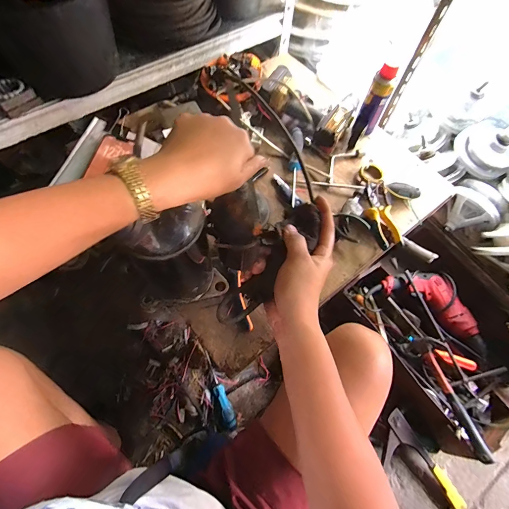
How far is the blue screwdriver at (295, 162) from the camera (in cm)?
69.3
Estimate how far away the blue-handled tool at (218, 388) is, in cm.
79.3
